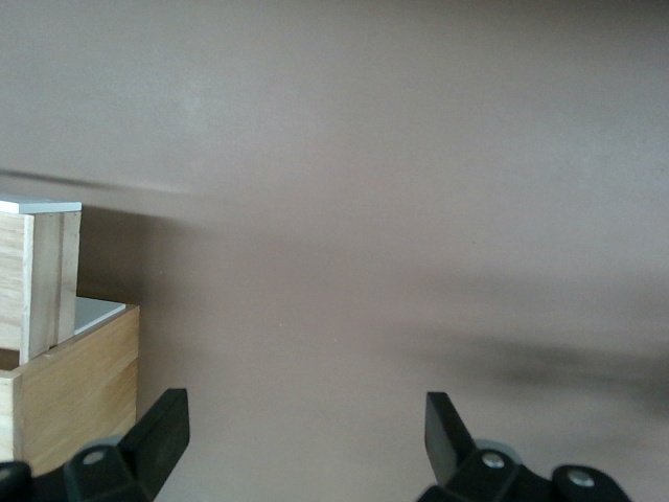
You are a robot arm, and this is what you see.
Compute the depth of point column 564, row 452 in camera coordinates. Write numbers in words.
Fifty-five centimetres
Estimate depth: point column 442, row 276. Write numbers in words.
Fifty-one centimetres
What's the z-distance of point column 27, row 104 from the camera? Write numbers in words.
Fifty centimetres
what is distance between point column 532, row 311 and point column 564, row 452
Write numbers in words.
Twenty-one centimetres
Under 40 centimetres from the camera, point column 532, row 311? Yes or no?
No
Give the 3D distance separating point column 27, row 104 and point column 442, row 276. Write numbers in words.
Fifty-seven centimetres
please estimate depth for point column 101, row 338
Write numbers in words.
Forty-seven centimetres
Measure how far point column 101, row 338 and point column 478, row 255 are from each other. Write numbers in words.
Forty-six centimetres
